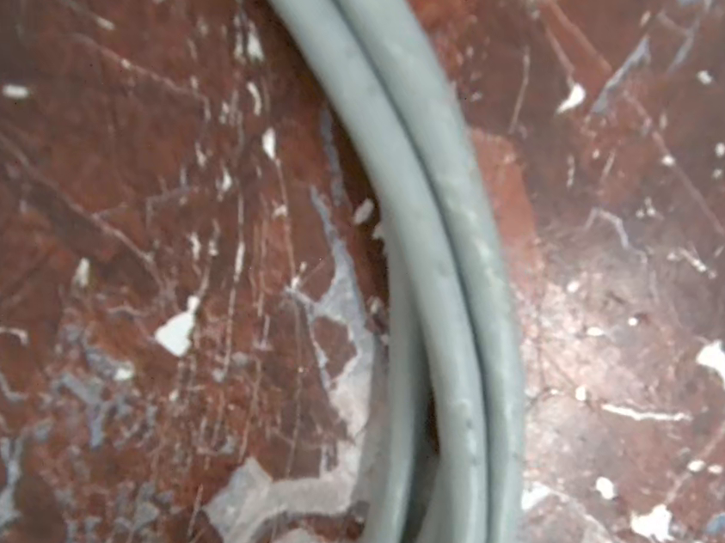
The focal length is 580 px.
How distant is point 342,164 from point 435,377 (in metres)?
0.032

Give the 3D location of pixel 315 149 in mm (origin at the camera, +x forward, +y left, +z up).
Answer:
(87, 7, 16)

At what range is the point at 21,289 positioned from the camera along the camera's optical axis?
81 millimetres

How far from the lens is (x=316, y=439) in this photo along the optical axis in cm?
8.9

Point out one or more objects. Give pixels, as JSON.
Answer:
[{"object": "coiled grey cable", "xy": [445, 253]}]

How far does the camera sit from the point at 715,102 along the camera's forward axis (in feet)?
0.321

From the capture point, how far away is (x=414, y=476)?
89 mm

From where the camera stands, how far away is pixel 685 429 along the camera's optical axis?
0.329ft

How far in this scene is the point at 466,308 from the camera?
82 millimetres

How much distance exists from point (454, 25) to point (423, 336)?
42 mm

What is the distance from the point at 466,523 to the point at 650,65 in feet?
0.232

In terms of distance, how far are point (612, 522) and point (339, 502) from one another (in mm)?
49

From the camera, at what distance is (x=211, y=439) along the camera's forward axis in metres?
0.086

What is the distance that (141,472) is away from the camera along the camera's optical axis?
84 millimetres

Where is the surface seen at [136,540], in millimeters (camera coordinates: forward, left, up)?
(85, 36, -40)
